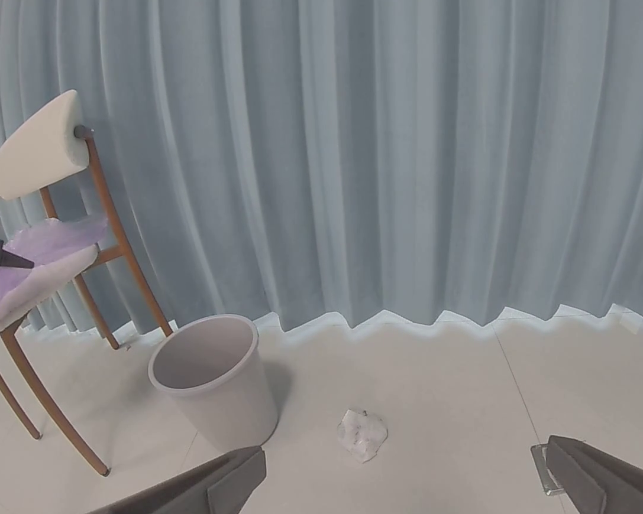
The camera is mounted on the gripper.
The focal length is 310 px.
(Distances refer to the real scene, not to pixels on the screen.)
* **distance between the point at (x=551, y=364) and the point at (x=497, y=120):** 64.4 centimeters
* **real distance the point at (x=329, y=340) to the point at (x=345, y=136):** 56.9 centimeters
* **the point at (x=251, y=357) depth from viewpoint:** 55.4 centimeters
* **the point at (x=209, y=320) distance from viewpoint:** 68.9 centimeters
